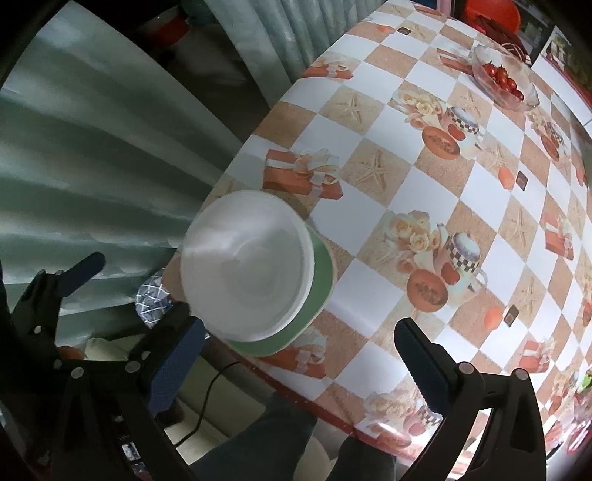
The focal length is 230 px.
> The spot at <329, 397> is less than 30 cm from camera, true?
yep
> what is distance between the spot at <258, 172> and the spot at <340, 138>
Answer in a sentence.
A straight line from the spot at <258, 172> to the spot at <340, 138> would be 10.6 cm long.
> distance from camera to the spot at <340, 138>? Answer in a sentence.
Looking through the camera, the spot at <340, 138> is about 24.0 cm away.
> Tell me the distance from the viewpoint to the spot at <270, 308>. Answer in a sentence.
From the viewpoint of this photo, the spot at <270, 308> is 20.4 cm away.
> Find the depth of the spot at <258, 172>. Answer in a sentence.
The distance between the lens and the spot at <258, 172> is 26.0 cm.
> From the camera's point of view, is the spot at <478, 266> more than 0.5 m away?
nope
